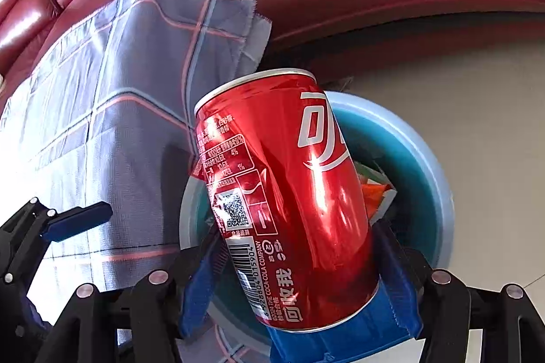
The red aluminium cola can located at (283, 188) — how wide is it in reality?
Just about 5.4 cm.

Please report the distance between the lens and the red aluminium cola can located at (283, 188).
I'd estimate 8.2 cm.

